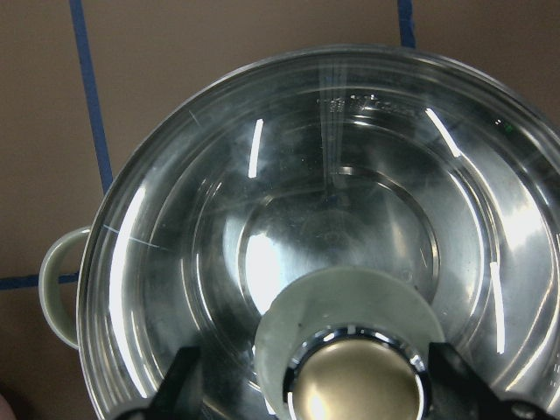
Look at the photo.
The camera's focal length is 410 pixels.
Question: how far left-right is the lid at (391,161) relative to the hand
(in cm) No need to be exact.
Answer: 6 to the right

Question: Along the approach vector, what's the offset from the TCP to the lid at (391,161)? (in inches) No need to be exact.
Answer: 4

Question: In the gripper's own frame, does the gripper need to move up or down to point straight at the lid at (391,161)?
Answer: up

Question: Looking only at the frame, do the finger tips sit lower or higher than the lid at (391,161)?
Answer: lower

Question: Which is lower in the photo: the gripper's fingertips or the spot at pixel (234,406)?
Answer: the spot at pixel (234,406)

